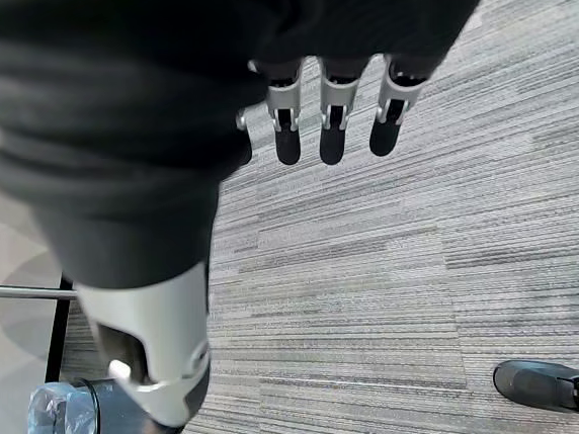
Measured from the camera, the closer of pixel (557,344) and pixel (341,177) is pixel (557,344).
Comparing pixel (439,374) with pixel (154,231), the nearer to the camera is pixel (154,231).
From where the picture was taken, pixel (147,275) is about 61 mm away.
The estimated depth of pixel (498,13) from the camera is 638 mm.
